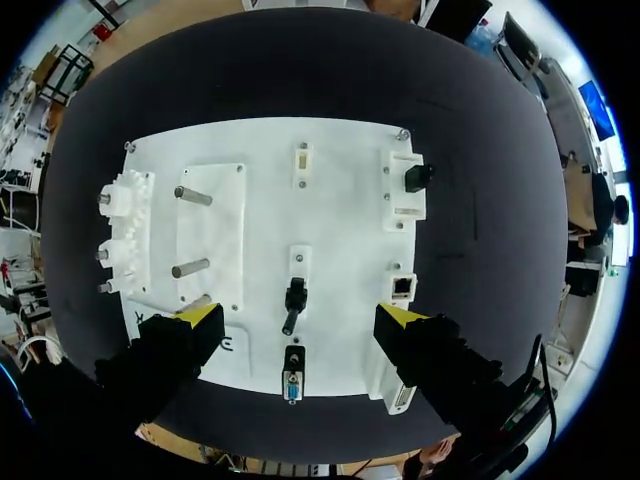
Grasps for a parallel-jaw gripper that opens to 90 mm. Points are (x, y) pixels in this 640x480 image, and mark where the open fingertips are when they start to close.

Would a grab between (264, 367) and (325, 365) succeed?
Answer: Yes

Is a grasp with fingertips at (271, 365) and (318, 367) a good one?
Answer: Yes

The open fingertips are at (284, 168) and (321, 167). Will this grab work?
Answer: Yes

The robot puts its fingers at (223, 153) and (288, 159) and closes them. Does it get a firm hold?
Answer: No

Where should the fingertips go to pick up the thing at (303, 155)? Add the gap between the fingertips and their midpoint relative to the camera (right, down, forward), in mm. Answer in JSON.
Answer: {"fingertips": [[281, 166], [325, 167]], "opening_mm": 34, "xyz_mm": [-4, -51, 156]}

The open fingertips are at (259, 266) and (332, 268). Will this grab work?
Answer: No

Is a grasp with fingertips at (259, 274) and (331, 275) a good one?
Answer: No

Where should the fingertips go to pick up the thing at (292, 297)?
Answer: [[275, 300], [313, 302]]

